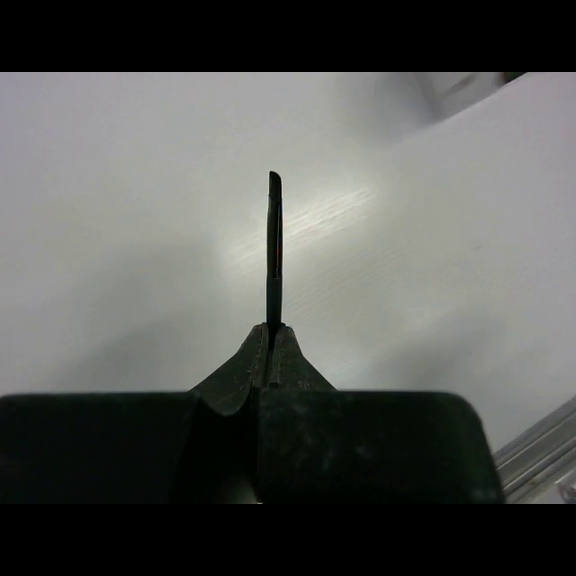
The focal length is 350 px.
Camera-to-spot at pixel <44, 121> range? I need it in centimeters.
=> 27.9 cm
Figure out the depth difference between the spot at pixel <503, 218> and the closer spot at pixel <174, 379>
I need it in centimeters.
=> 7.1 cm
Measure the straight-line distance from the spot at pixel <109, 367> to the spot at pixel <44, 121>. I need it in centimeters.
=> 20.7 cm
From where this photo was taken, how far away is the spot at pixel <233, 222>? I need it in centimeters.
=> 32.0 cm
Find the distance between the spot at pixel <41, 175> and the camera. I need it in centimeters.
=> 28.1 cm
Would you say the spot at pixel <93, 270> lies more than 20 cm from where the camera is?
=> Yes
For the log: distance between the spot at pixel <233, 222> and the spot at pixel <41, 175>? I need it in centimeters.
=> 15.7 cm
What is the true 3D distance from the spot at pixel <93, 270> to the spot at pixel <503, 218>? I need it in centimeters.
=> 41.8 cm
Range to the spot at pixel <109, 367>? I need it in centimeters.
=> 30.4 cm
